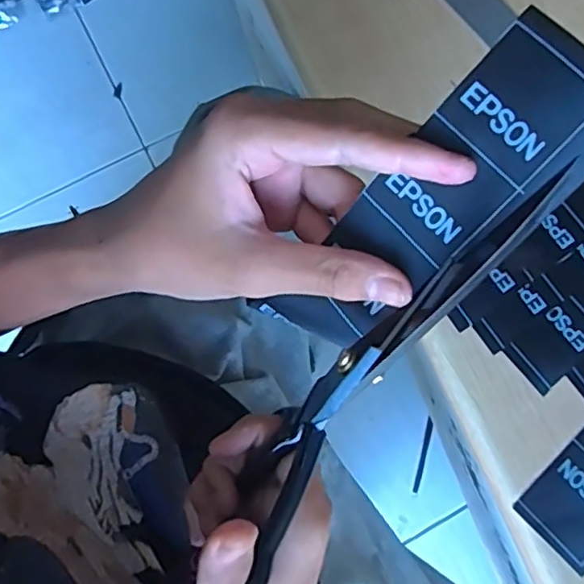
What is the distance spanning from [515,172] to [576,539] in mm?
190

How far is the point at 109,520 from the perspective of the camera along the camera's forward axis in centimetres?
35.5

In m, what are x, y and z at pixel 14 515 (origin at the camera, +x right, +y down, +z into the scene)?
(-0.113, 0.090, 0.279)

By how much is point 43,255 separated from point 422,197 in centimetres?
15.2

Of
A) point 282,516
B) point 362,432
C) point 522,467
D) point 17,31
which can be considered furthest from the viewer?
point 17,31

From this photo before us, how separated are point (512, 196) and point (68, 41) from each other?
1.25m

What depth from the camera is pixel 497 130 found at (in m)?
0.20

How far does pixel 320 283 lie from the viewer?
226 mm

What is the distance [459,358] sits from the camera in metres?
0.31

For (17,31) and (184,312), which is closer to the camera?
(184,312)

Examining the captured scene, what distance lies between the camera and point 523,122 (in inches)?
7.71

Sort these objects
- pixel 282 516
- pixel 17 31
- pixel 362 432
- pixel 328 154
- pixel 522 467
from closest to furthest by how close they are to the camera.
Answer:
pixel 328 154 → pixel 282 516 → pixel 522 467 → pixel 362 432 → pixel 17 31

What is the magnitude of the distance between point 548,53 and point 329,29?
0.666ft

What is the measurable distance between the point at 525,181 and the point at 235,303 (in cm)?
38.0

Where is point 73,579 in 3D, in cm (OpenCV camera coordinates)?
(-9.0, 11.9, 28.5)

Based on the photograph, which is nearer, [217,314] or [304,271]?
[304,271]

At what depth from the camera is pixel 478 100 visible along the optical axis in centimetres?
20.0

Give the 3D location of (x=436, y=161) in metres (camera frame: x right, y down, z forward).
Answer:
(0.048, -0.043, 0.200)

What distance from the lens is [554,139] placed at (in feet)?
0.64

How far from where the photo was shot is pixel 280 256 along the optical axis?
227 millimetres

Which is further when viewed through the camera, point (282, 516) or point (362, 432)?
point (362, 432)

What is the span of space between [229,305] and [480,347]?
280mm

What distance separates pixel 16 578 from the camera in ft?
0.84
